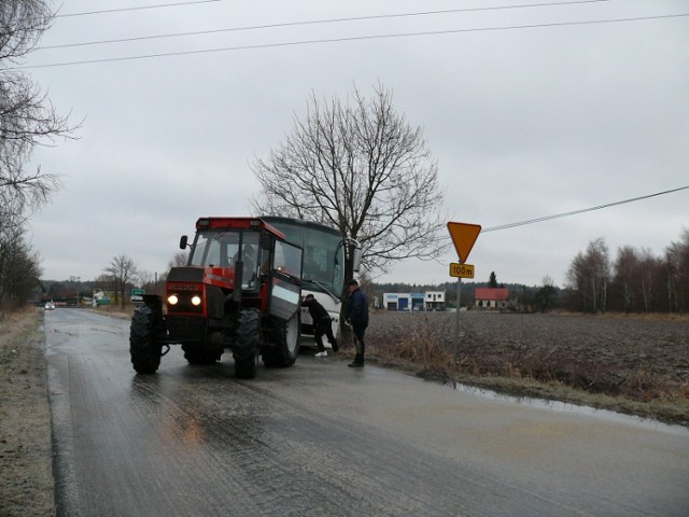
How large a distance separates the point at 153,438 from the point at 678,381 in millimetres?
10728

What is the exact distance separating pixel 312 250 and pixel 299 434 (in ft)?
32.8

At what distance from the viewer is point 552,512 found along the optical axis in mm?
3957

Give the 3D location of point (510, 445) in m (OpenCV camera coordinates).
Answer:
(1.66, 1.86, 5.79)

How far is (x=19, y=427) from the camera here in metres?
6.08

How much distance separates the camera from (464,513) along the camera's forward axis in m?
3.90

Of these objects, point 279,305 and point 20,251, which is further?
point 20,251

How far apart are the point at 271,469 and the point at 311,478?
424 millimetres

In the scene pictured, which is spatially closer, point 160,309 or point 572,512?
point 572,512

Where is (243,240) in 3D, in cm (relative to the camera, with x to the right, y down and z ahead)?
(-183, -32, 1057)

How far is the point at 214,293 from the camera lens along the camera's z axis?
9.73 m

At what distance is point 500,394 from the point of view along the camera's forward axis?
9.16 metres

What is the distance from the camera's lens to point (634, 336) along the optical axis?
31688 mm

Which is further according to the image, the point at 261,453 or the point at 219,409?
the point at 219,409

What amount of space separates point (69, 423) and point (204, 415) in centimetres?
144

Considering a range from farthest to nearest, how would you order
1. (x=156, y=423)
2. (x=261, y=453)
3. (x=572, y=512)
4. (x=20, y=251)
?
(x=20, y=251)
(x=156, y=423)
(x=261, y=453)
(x=572, y=512)

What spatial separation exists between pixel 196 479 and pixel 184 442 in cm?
116

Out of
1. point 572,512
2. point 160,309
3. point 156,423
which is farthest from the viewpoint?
point 160,309

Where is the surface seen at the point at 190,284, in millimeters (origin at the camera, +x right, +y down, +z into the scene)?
(-2528, 432, 9500)

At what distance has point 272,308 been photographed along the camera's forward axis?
35.8ft

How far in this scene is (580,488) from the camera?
4488 millimetres

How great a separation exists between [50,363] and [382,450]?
31.8 ft

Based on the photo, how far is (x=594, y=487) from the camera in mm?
4516
